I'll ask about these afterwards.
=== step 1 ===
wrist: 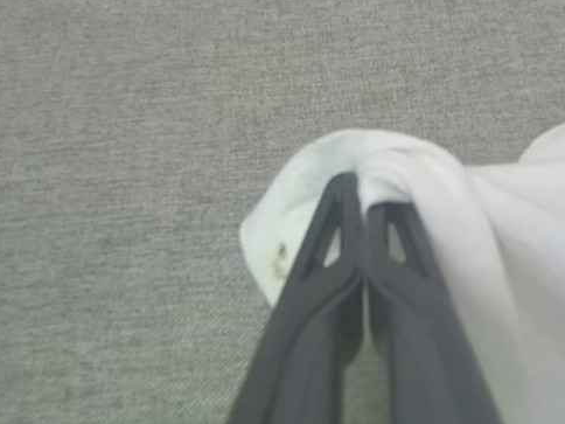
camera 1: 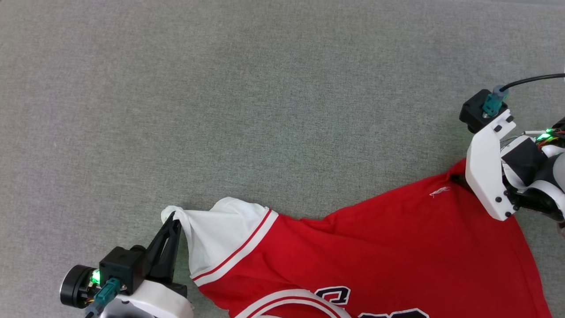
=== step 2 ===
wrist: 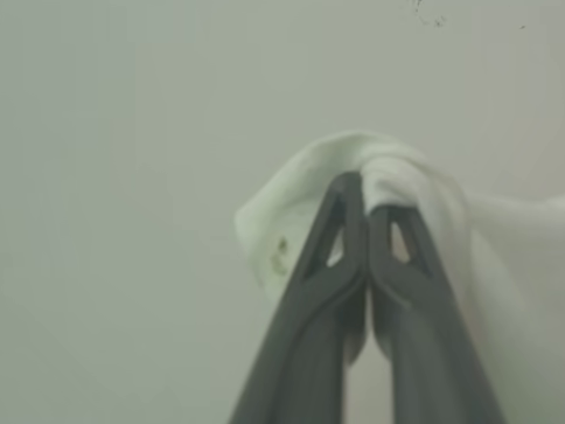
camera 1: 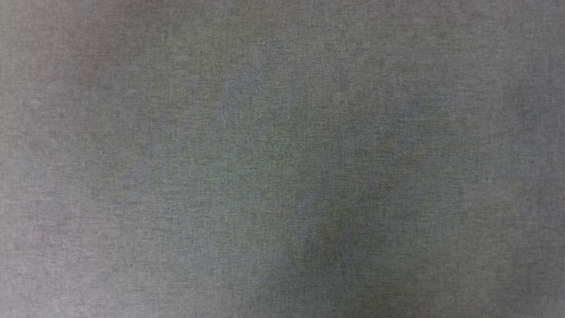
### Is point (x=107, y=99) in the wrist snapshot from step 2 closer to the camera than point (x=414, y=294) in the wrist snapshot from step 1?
No.

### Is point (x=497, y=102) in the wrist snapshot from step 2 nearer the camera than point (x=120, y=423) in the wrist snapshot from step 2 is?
Yes.

